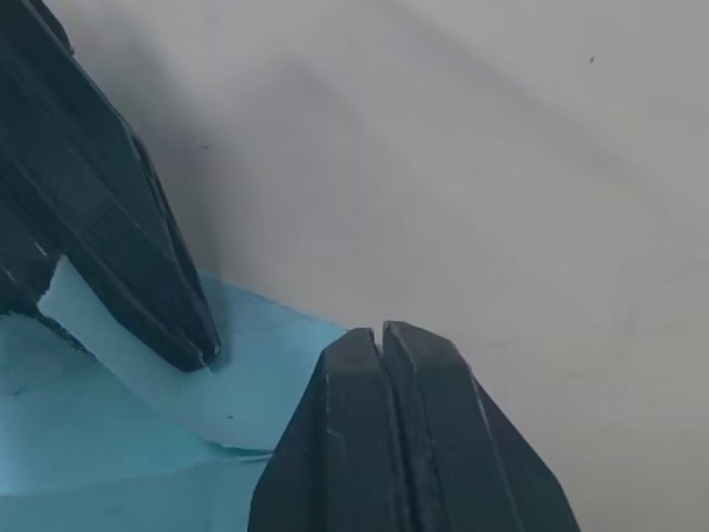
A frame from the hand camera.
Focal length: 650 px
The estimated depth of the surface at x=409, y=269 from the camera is 11.6 cm.
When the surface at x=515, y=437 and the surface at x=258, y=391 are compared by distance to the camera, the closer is the surface at x=515, y=437.
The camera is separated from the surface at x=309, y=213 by 12.6 cm.
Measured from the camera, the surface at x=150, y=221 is 9.8 cm away.
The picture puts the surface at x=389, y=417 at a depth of 7.0 cm.
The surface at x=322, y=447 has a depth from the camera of 6.6 cm.
